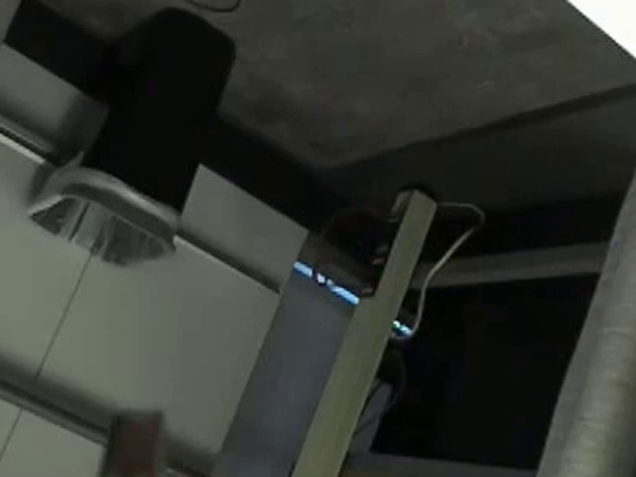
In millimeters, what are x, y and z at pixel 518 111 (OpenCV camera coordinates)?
(422, -267, 2529)

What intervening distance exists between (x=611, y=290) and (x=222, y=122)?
78.84 inches

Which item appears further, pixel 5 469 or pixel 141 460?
pixel 5 469

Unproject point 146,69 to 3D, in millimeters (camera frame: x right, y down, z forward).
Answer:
(-396, -385, 2629)

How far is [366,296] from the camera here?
113.52 inches

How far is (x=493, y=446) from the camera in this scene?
2481 mm

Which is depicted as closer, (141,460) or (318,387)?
(141,460)

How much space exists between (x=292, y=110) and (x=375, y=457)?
88.4 cm

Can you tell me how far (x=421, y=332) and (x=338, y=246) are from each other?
45.0 cm

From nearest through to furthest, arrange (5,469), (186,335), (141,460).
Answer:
(141,460), (5,469), (186,335)

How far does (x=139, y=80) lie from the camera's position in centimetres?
262.2

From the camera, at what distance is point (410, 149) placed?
9.255 feet

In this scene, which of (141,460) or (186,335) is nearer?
(141,460)

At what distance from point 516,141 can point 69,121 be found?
1.089m

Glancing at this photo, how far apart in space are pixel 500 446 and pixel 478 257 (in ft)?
1.701

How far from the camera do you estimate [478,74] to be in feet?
7.998

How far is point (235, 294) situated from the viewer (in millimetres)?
3024

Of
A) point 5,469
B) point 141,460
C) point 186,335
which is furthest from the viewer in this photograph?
point 186,335

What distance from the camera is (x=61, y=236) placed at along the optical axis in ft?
9.133

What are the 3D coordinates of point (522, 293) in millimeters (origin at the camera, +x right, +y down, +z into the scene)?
(457, 127, 2641)

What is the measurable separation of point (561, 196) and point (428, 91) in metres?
0.424

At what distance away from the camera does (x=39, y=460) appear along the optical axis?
2.736 metres

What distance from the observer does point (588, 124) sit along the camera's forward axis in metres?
2.426
